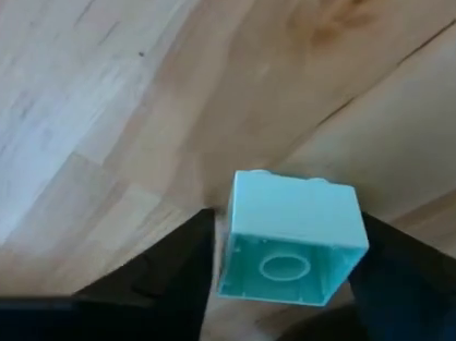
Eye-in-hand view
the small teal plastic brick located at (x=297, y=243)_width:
0.032 m
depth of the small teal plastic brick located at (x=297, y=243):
0.084 m
